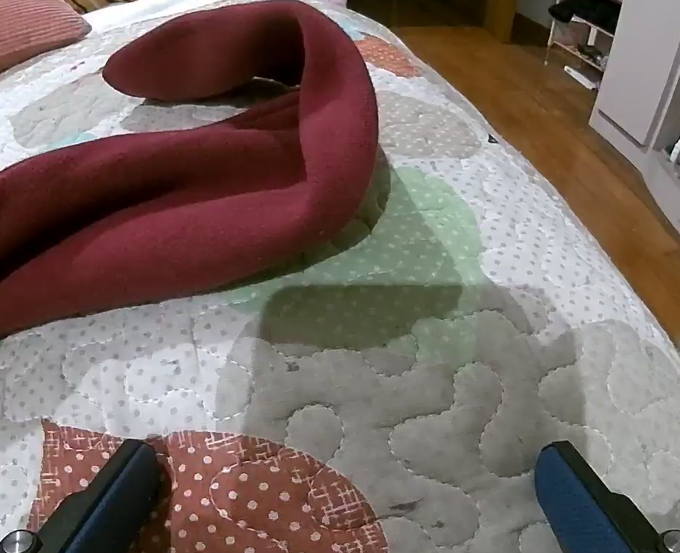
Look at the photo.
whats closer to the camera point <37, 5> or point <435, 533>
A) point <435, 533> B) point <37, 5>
A) point <435, 533>
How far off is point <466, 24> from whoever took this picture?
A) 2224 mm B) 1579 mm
A) 2224 mm
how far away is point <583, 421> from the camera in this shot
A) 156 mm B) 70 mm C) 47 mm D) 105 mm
D) 105 mm
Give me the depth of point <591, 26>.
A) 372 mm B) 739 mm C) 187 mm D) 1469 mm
D) 1469 mm
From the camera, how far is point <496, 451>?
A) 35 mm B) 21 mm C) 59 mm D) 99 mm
D) 99 mm
